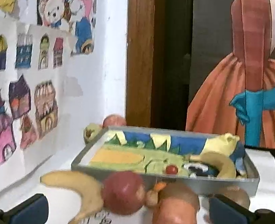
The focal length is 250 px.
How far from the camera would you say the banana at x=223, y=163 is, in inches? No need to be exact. 19
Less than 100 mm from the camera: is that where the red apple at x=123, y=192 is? no
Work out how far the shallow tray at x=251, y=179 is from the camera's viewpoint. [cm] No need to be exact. 44
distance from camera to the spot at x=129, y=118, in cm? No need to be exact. 77
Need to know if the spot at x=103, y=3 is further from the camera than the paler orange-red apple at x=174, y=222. yes
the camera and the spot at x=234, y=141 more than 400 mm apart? yes
